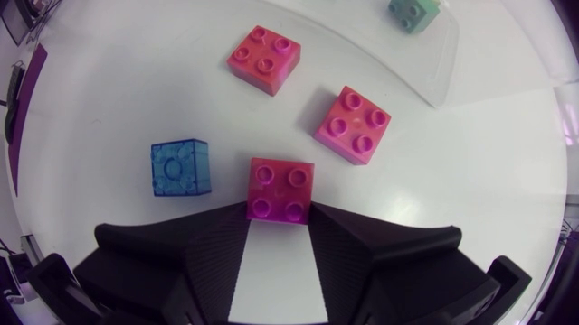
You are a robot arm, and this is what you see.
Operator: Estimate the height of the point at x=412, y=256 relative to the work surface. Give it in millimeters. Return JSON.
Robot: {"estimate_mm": 80}
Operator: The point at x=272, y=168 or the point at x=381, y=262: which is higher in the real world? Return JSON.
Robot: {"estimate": "point at x=381, y=262"}
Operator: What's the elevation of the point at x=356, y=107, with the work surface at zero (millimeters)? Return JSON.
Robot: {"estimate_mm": 23}
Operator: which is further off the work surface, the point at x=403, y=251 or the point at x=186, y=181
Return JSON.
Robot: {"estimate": "point at x=403, y=251"}
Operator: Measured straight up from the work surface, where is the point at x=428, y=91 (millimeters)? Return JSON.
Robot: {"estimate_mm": 0}
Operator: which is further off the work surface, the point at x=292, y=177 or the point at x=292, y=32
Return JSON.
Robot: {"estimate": "point at x=292, y=177"}
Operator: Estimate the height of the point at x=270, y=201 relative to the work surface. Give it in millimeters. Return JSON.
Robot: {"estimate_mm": 23}
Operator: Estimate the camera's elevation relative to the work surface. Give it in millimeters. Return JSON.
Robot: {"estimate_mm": 120}
